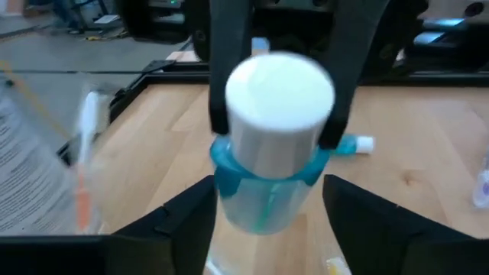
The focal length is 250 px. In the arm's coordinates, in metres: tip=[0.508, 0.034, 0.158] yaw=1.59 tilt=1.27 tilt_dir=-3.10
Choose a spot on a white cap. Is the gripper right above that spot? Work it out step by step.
White cap: pixel (279, 86)
Spot straight below the gripper: below the image
Offset right in the image ≈ 0.004 m
Offset up in the image ≈ -0.025 m, after correcting for the viewing angle (in raw pixels, the point is above the landing spot)
Image right, in the arm's axes = (cos(yaw), sin(yaw)) = (cos(1.59), sin(1.59)) = (-0.019, 1.000)
Image up, in the arm's axes = (-sin(yaw), cos(yaw)) = (-1.000, -0.019)
Move = offset right × image right + offset up × image up = 0.004 × (-0.019, 1.000) + (-0.025) × (-1.000, -0.019) = (0.025, 0.004) m
New position = tip + move = (0.508, 0.034) + (0.025, 0.004) = (0.533, 0.038) m
Distance to move = √(0.025² + 0.004²) = 0.025 m
Lined up (within 0.02 m)? 0.025 ≥ 0.02, so no
